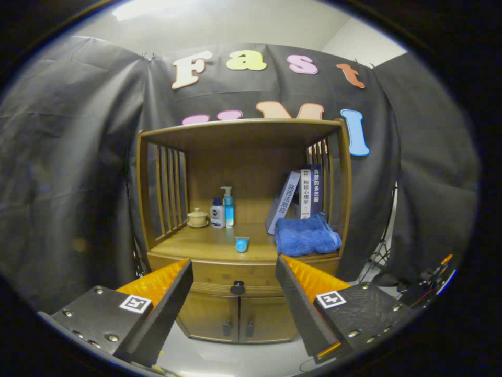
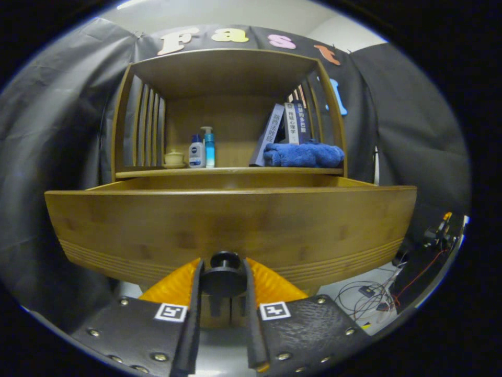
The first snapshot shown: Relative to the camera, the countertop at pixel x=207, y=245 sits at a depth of 47.7cm.
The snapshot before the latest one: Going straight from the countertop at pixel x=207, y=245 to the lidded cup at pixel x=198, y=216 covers 19.0cm.
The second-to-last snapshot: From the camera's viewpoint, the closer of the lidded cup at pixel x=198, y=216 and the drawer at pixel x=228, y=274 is the drawer.
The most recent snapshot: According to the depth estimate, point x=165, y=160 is 53.8cm from the camera.
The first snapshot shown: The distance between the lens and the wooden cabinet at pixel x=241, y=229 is 62.6cm.
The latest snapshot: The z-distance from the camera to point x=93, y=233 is 12.6cm.
